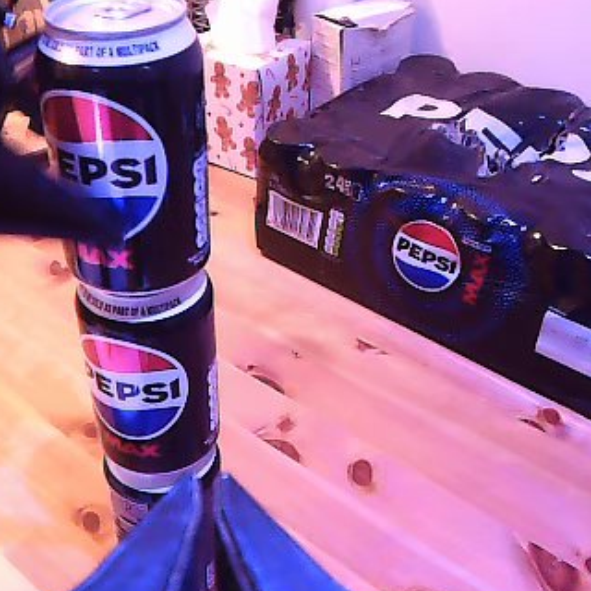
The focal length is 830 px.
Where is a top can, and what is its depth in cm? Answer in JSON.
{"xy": [109, 24], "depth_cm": 28.8}
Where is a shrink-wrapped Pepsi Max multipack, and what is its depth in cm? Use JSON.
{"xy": [580, 246], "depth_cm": 56.2}
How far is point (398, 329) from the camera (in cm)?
69.0
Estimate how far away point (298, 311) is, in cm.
71.6
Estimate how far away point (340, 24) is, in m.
0.829
